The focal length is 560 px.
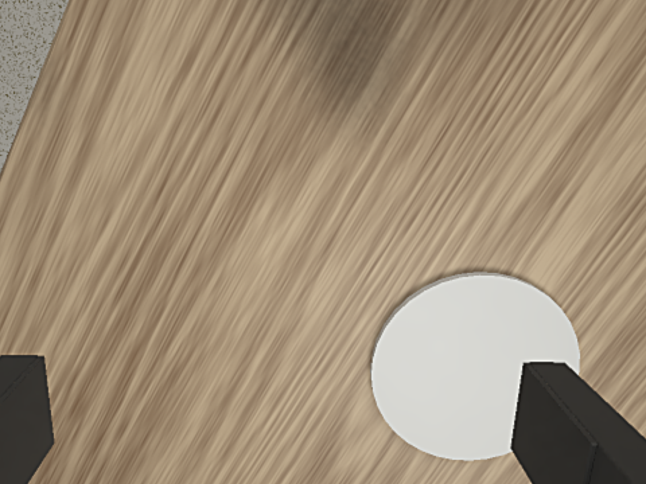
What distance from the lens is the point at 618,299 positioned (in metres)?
0.244

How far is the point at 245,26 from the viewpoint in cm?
20.9

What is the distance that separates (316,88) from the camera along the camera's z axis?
0.216 metres

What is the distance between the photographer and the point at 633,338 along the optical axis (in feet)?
0.819

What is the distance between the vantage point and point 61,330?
24.1 centimetres

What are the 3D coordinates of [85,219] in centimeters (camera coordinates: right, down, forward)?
(-9.9, -0.9, 22.8)

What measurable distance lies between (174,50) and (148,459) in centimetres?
18.5

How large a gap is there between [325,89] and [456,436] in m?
0.165

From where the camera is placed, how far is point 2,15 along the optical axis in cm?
93.1

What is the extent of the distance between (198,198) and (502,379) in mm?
154

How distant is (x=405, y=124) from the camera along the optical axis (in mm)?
221

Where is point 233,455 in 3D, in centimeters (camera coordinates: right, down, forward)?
(-4.2, 10.1, 26.1)

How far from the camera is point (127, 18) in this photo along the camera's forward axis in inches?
8.14
